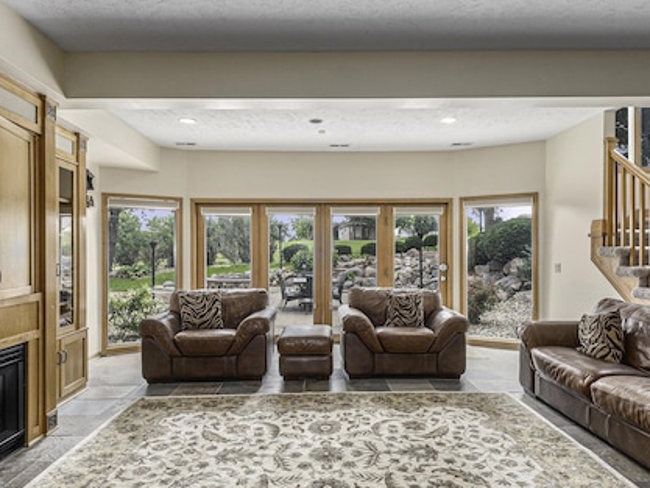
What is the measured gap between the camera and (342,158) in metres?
7.29

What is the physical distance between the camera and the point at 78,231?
4.87 metres

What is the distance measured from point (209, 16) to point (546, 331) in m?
3.83

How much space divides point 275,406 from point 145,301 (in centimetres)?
333

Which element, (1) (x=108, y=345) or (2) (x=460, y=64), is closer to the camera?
(2) (x=460, y=64)

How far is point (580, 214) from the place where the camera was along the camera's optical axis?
5.79 meters

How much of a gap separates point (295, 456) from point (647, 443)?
6.97ft

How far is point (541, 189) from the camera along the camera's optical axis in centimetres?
653

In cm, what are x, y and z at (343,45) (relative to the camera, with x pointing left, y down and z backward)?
(-15, -149, -374)

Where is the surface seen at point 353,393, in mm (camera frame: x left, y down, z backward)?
(-269, 1409, -4542)

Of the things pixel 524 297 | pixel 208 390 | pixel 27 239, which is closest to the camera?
pixel 27 239

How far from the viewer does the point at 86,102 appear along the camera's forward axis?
395cm

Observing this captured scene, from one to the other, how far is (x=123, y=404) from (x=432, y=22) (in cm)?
401

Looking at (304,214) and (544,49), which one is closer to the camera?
(544,49)

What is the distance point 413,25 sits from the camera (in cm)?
340

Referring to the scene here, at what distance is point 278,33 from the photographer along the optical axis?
3541 millimetres

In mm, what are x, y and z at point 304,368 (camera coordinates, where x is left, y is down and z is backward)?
(204, 1299, -5044)

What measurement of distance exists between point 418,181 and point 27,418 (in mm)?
5559

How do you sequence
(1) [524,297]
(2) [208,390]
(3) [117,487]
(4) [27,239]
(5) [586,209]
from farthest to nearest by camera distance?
1. (1) [524,297]
2. (5) [586,209]
3. (2) [208,390]
4. (4) [27,239]
5. (3) [117,487]

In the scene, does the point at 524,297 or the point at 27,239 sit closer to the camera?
the point at 27,239

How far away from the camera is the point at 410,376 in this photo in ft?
17.0

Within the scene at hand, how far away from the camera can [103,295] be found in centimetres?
642

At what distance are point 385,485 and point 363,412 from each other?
1283mm
